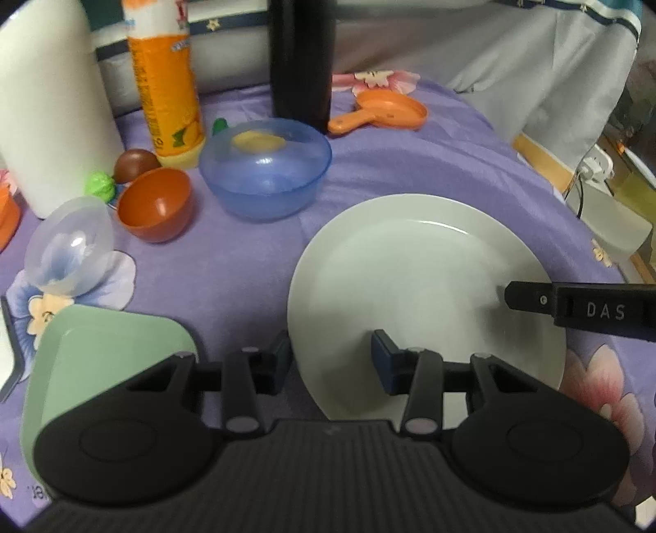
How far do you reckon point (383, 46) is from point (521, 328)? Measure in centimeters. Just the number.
37.0
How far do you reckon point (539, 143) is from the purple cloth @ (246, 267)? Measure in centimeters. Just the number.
49.6
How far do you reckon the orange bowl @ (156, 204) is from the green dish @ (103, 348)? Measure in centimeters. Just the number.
12.1
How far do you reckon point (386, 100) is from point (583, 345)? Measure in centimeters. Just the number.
36.4
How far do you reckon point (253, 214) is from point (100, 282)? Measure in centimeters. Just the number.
13.6
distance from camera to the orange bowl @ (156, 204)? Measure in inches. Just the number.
8.6
